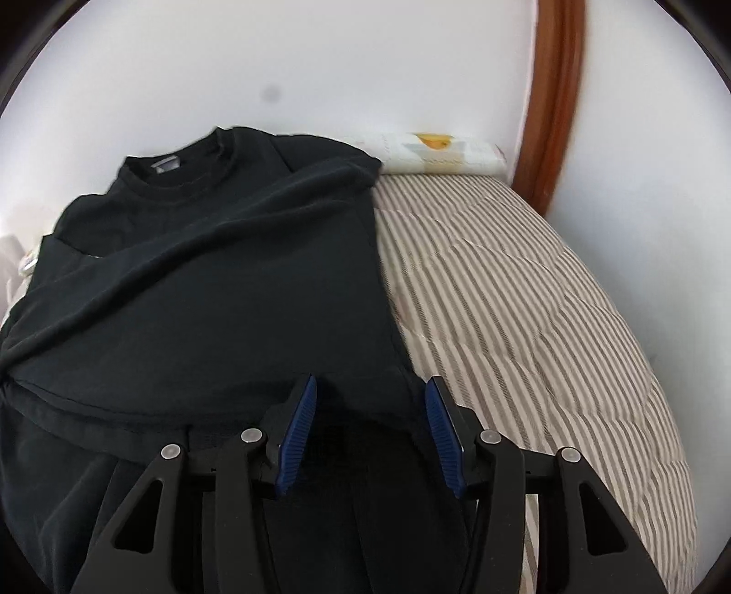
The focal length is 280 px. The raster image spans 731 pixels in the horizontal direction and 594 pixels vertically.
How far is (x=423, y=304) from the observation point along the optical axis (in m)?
0.183

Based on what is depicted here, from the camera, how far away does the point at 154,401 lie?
109 mm

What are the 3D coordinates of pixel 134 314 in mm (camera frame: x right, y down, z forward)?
(-169, 4, 148)

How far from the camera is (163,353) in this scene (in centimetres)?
12.9

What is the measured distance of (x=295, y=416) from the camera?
0.083 m

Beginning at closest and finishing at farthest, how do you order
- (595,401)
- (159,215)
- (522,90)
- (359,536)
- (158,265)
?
(359,536) → (595,401) → (158,265) → (159,215) → (522,90)

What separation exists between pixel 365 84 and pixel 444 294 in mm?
339

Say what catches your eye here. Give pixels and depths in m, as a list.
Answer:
- patterned pillow [438,151]: 0.315 m
- striped quilt [525,310]: 0.183 m

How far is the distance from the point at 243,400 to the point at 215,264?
0.360 feet

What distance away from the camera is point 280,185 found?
23.0cm

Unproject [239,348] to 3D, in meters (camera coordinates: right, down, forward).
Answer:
(-0.068, 0.021, 0.134)

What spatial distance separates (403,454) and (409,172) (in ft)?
0.992

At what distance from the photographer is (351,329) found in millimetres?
149

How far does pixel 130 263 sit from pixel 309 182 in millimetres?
176

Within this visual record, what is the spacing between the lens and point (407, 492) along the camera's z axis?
0.330ft

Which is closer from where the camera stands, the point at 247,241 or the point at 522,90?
the point at 247,241

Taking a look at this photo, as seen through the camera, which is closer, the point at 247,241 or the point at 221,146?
the point at 247,241

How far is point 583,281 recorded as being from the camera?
209mm
